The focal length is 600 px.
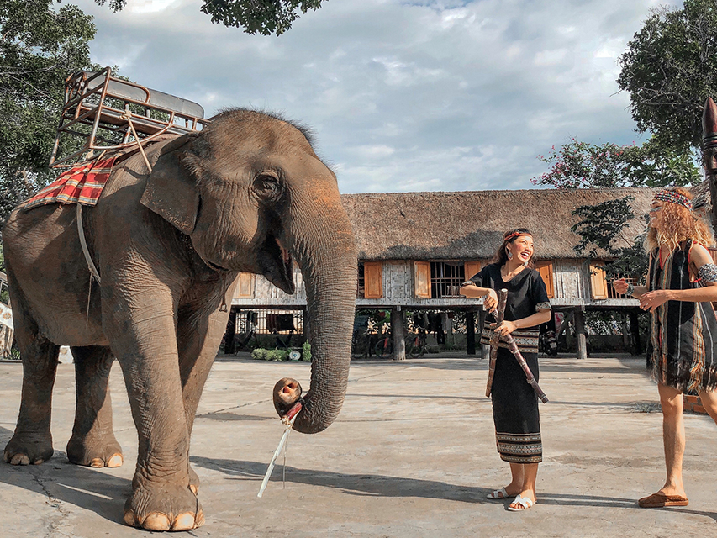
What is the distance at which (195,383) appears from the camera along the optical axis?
141 inches

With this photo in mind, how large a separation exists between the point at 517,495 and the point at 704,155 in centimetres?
531

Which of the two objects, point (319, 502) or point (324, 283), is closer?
point (324, 283)

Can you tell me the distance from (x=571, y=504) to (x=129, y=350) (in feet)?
8.13

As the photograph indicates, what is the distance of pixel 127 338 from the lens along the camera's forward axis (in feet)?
9.81

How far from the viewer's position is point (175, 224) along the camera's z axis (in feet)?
9.73

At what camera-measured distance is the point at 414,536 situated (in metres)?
2.74

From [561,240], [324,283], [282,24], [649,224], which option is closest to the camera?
[324,283]

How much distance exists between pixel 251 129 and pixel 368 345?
74.2ft

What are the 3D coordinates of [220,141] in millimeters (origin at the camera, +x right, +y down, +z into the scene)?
(-693, -641, 3004)

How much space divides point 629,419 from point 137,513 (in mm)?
5509

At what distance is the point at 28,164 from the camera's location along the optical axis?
1383 centimetres

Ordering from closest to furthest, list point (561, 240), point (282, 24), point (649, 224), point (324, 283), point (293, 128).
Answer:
point (324, 283) → point (293, 128) → point (649, 224) → point (282, 24) → point (561, 240)

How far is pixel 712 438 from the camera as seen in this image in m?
5.16

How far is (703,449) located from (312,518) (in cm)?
338

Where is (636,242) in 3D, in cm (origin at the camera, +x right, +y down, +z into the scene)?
(779, -74, 1665)

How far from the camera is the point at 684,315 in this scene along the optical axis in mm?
3270

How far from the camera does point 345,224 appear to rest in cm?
272

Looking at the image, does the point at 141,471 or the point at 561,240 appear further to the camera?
the point at 561,240

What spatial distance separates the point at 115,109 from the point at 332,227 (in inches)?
106

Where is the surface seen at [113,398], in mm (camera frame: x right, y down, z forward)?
(-3697, 1956, 9008)

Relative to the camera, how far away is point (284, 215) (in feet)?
9.06

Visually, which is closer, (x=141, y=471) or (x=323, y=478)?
(x=141, y=471)
